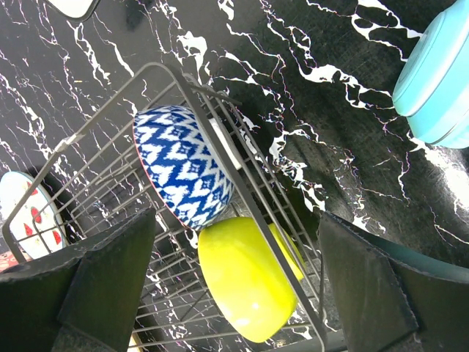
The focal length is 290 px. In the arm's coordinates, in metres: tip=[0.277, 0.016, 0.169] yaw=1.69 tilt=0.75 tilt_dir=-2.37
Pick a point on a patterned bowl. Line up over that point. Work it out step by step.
Patterned bowl: at (187, 179)
Spot straight below the gripper: (315, 157)
Offset right in the picture ≈ -0.056 m
Offset up in the picture ≈ 0.005 m (measured parallel to the ground, though from here the point appears below the landing spot)
Picture right, in the arm's axes = (cos(yaw), sin(yaw)) = (cos(1.69), sin(1.69)) = (-0.119, 0.993)
Picture up, in the arm's axes = (-sin(yaw), cos(yaw)) = (-0.993, -0.119)
Move = offset right × picture right + offset up × picture up = -0.056 × (-0.119, 0.993) + 0.005 × (-0.993, -0.119) = (0.002, -0.056) m
Goal = tip + move = (0.277, 0.016) + (0.002, -0.056) = (0.279, -0.040) m
Length of the move = √(0.002² + (-0.056)²) = 0.056 m
Lined up to begin with (within 0.02 m)? 0.056 ≥ 0.02, so no
